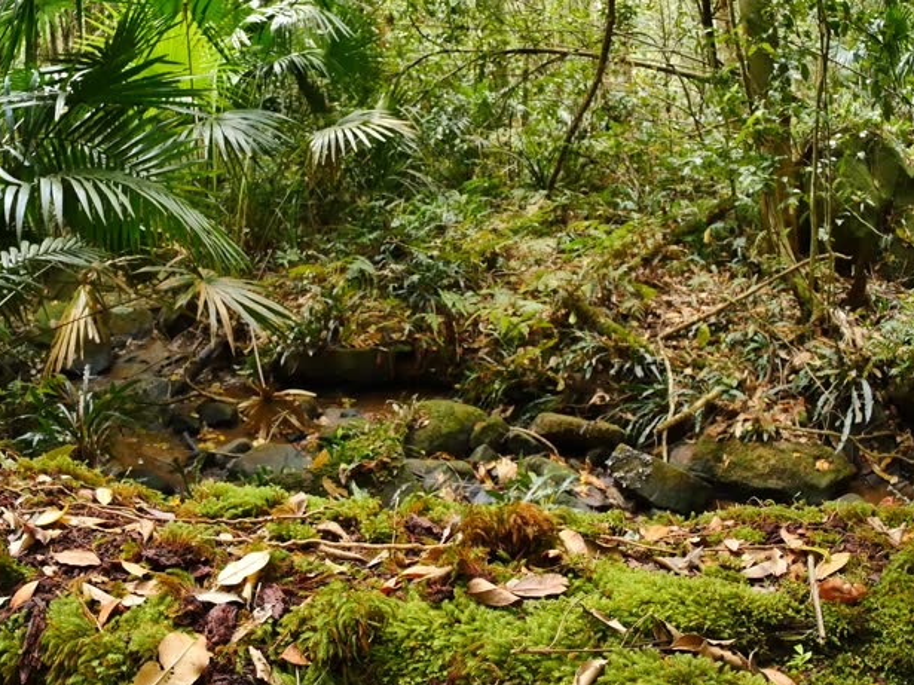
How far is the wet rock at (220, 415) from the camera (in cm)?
550.8
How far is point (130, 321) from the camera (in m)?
6.85
